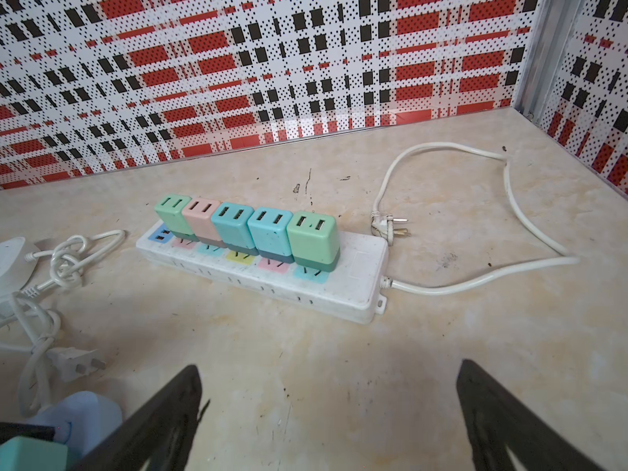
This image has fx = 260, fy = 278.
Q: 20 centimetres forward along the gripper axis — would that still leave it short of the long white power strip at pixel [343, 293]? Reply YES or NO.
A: NO
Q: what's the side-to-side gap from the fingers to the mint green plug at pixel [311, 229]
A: left 1.2 centimetres
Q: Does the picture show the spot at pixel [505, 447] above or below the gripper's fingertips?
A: below
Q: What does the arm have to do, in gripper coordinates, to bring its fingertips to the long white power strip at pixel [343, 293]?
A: right 1.6 centimetres, down 6.0 centimetres and forward 12.1 centimetres
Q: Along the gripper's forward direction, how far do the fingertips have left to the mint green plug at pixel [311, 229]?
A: about 13.8 centimetres
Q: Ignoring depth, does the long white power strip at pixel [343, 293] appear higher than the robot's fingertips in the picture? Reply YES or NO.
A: YES
